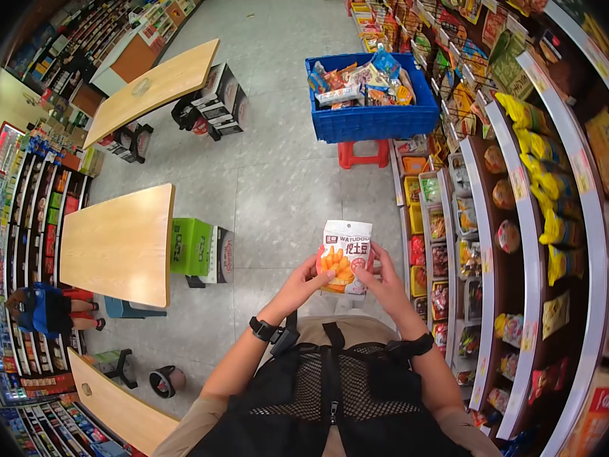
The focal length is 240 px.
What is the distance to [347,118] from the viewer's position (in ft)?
3.101

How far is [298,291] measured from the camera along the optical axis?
43.6cm

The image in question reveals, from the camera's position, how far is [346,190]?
164.0cm

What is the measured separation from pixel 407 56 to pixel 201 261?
170.0cm

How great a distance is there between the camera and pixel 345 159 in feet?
5.135

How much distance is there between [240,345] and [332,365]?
178 mm

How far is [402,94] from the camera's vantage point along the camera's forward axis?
0.983 metres

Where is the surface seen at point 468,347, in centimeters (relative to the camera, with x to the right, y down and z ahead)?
(59.2, 42.7, 61.0)

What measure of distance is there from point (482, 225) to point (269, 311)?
2.056 feet

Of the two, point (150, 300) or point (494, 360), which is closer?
point (494, 360)

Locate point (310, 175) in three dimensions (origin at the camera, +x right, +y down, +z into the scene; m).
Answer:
(0.043, -0.390, 1.705)

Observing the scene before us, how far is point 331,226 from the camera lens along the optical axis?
1.504 ft

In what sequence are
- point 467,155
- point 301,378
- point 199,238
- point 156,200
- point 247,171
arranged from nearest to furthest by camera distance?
point 301,378 < point 467,155 < point 156,200 < point 199,238 < point 247,171

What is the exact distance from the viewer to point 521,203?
0.357 m

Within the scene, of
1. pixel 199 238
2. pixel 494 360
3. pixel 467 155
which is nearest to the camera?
pixel 494 360

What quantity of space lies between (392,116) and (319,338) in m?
0.958

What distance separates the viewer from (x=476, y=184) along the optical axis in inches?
22.27

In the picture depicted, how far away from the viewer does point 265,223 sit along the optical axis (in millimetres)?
1718

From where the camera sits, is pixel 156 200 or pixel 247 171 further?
pixel 247 171

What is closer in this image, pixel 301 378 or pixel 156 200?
pixel 301 378

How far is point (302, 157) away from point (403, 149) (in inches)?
29.60

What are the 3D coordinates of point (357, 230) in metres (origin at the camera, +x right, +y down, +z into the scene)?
(0.101, 0.003, 0.442)

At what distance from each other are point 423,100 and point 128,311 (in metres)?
2.379
